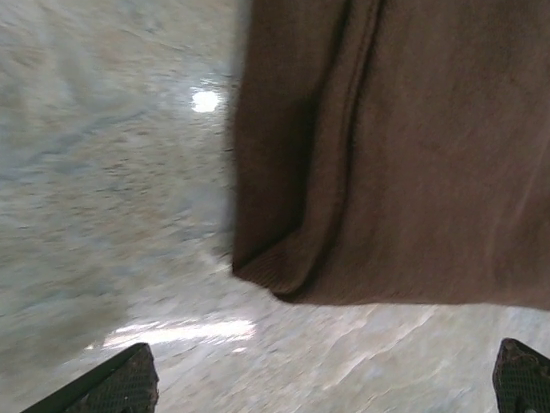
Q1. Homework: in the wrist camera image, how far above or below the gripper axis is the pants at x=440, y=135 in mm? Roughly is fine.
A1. 38 mm up.

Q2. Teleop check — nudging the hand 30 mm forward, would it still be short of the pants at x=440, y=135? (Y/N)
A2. Y.

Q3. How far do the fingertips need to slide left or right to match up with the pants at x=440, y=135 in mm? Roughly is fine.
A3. 43 mm to the right.

